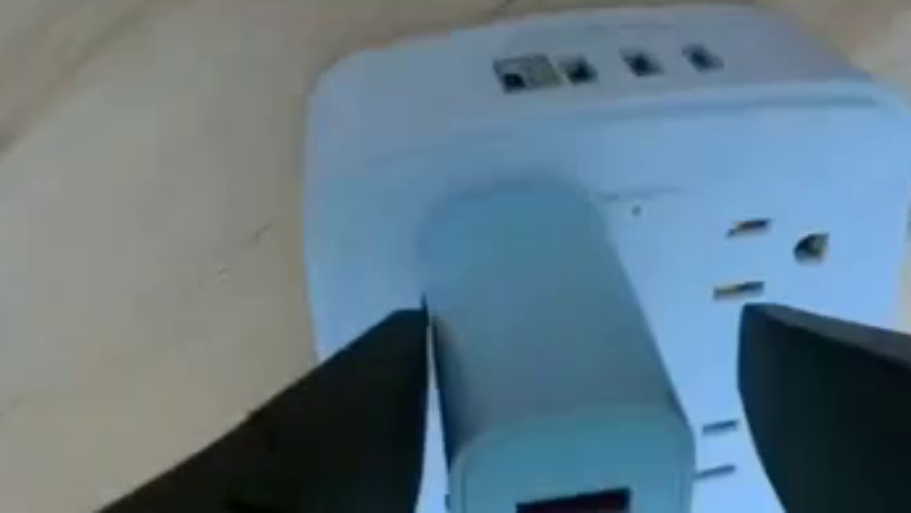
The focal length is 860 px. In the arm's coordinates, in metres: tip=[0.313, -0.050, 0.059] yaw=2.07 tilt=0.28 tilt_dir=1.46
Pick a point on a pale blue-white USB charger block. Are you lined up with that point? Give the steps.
Pale blue-white USB charger block: pixel (541, 406)
Where the gripper would land: (576, 338)
Gap right in the image ~ -0.010 m
Gap up in the image ~ 0.005 m (measured in the arm's xy plane; from this camera angle, the point appears below the landing spot)
Image right, in the arm's axes = (cos(yaw), sin(yaw)) = (cos(2.07), sin(2.07)) = (-0.479, 0.878)
Image up, in the arm's axes = (-sin(yaw), cos(yaw)) = (-0.878, -0.479)
Move = gap right * image right + gap up * image up = -0.010 * (-0.479, 0.878) + 0.005 * (-0.878, -0.479) = (0.000, -0.011) m
Goal = tip + move = (0.313, -0.050) + (0.000, -0.011) = (0.313, -0.061) m
Length of the move = sqrt(0.000**2 + (-0.011)**2) = 0.011 m
Lined up (within 0.02 m)? 0.011 < 0.02, so yes
